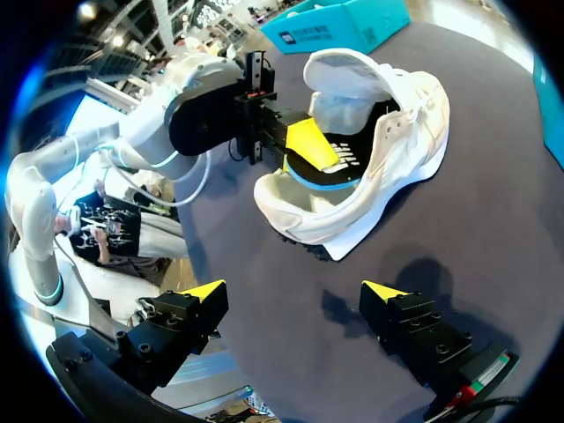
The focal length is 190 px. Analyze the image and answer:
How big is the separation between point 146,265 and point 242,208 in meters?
2.838

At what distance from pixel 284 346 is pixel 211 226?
0.929 feet

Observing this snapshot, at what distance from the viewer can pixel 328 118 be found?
6.47 inches

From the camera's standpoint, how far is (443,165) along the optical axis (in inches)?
6.51

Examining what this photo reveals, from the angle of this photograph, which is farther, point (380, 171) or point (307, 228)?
point (307, 228)

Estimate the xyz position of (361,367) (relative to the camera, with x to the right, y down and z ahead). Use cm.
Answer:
(8.0, 18.1, 15.5)

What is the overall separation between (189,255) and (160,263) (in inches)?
101.36

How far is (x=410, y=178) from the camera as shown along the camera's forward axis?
0.168 meters

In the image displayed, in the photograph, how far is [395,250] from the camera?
18.1cm

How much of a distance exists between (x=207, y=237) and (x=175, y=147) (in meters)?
0.273

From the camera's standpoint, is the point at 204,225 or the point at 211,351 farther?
the point at 211,351

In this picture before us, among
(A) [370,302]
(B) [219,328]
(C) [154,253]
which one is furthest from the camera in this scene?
(C) [154,253]

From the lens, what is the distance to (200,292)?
83 millimetres

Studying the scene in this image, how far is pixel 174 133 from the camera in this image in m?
0.129

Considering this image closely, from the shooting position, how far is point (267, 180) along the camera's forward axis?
0.520ft

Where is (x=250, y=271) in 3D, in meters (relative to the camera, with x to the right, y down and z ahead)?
(-0.070, 0.089, 0.283)

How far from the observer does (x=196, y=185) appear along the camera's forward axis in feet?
1.569
